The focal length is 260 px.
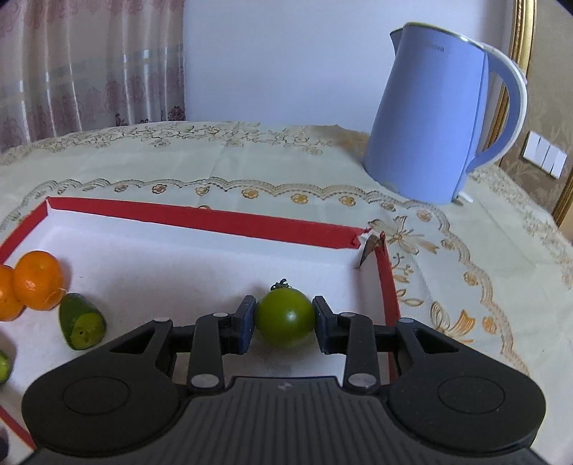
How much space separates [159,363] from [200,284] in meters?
0.121

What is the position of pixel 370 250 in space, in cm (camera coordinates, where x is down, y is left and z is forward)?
(0.9, -6.4, 19.3)

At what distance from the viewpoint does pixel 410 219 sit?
28.0cm

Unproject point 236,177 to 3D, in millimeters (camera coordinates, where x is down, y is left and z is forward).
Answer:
(-71, 56, 308)

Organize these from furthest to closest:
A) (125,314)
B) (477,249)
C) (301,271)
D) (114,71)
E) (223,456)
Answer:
(114,71) > (477,249) > (301,271) > (125,314) > (223,456)

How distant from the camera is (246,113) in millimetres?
1022

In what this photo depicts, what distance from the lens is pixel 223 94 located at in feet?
3.285

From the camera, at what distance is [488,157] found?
260mm

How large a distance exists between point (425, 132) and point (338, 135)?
0.214 meters

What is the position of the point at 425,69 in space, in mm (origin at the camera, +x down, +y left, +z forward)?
(-198, -166, 236)

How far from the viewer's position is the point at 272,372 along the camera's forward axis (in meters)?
0.141

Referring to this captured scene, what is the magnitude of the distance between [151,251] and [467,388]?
216mm

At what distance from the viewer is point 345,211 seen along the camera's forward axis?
0.902 ft

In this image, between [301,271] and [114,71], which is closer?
[301,271]

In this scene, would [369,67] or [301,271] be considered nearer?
[301,271]

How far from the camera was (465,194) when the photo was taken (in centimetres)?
31.6

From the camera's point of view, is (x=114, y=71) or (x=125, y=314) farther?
(x=114, y=71)

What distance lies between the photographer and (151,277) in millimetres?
181

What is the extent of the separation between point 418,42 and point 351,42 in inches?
25.65

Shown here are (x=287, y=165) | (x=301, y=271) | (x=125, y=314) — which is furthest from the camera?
(x=287, y=165)

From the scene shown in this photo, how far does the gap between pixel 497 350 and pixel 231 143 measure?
1.378 ft

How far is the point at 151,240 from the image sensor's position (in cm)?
20.5

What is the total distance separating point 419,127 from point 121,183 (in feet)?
1.216
